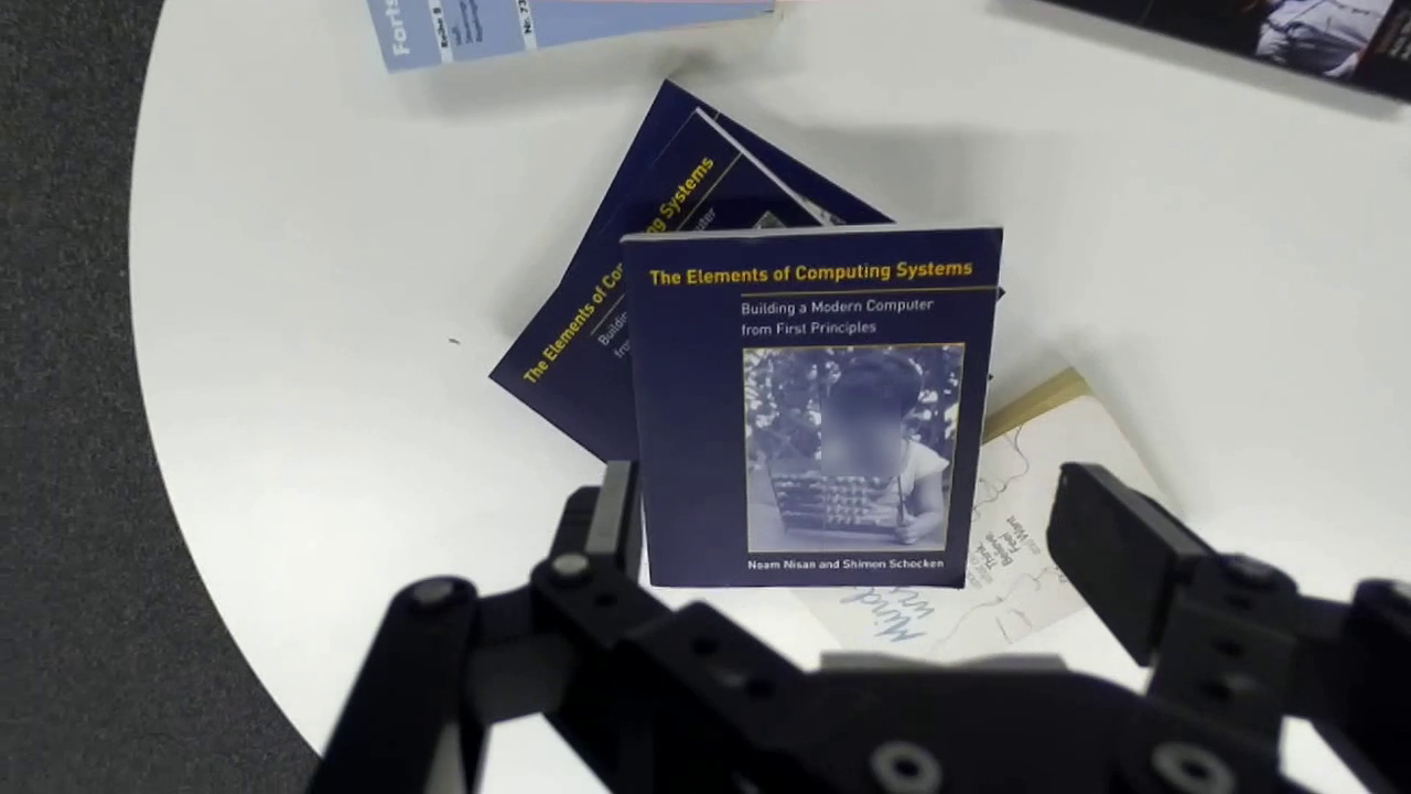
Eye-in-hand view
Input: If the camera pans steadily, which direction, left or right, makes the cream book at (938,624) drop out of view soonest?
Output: left
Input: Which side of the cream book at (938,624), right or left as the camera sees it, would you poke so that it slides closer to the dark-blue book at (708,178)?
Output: right
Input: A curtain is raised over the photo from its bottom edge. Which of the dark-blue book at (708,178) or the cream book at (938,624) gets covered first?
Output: the cream book
